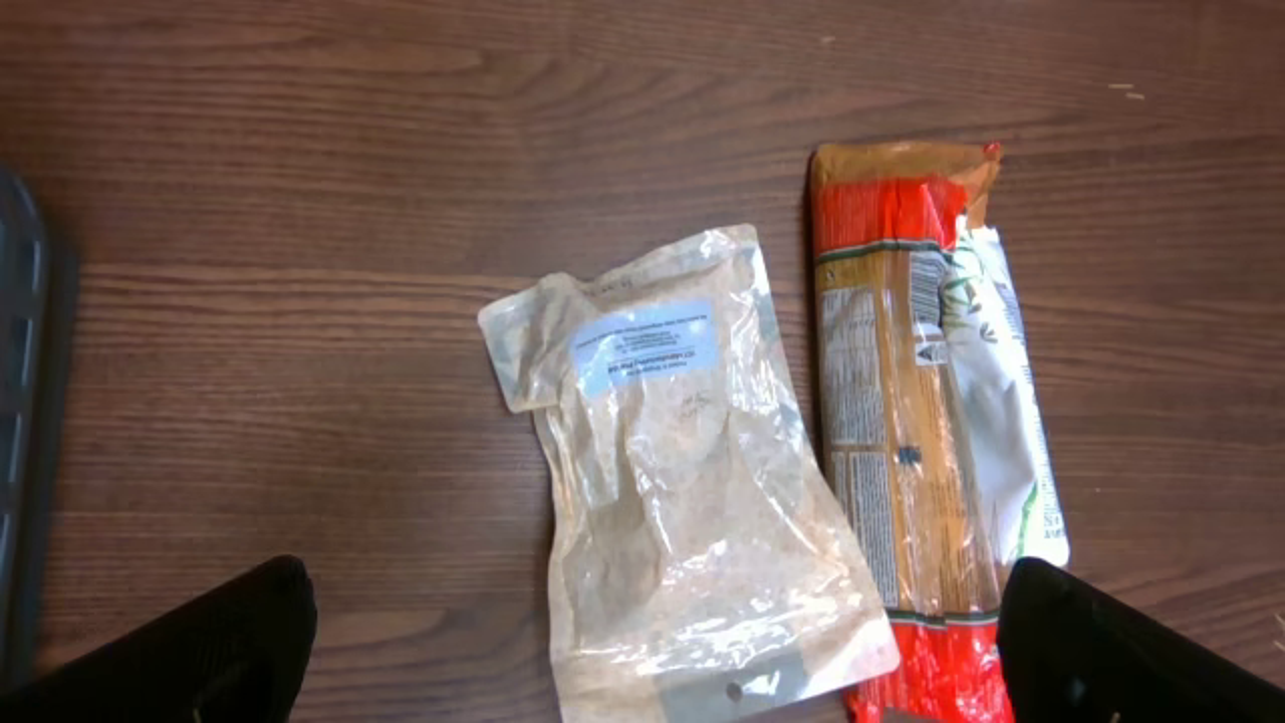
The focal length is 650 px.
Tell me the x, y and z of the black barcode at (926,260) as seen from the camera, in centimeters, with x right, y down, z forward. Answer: 13.5, -5.0, 31.2
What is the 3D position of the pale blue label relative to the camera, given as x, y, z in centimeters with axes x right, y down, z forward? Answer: 0.0, -1.0, 30.9
